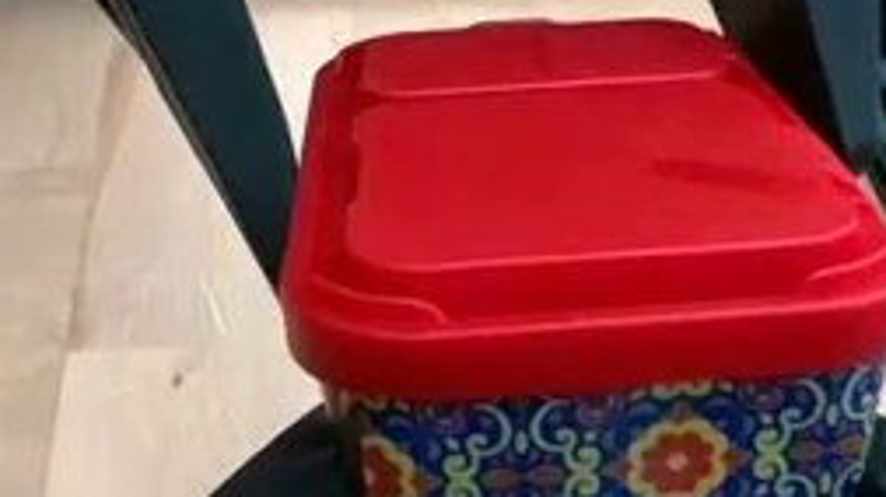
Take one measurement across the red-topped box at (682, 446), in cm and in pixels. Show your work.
Real size ≈ 3.7 cm
Endpoints: (358, 446), (863, 446)
Size in pixels = 863 - 358 = 505 px
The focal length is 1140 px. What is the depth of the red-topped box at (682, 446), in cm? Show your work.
Distance from the camera = focal length * real size / size in pixels = 1140 * 3.7 / 505 = 8.4 cm
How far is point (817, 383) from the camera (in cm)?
8.1
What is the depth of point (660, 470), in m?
0.082
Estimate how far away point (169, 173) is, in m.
0.436
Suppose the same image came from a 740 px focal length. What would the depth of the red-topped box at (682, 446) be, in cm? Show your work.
Distance from the camera = focal length * real size / size in pixels = 740 * 3.7 / 505 = 5.4 cm
